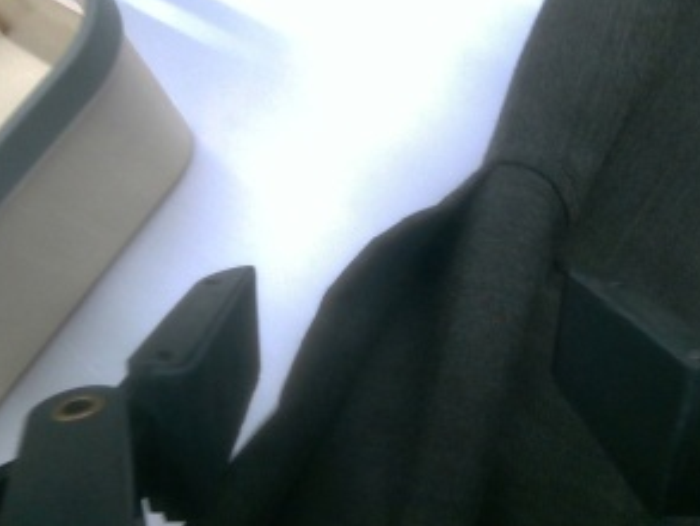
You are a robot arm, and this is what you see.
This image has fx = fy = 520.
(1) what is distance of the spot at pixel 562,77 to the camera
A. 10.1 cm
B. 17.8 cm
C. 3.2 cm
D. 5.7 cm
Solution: B.
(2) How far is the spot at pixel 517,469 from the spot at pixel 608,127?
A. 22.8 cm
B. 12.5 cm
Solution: B.
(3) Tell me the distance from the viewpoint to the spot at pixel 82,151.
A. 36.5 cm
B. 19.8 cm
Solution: B.
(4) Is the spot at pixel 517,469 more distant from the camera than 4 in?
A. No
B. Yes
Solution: B.
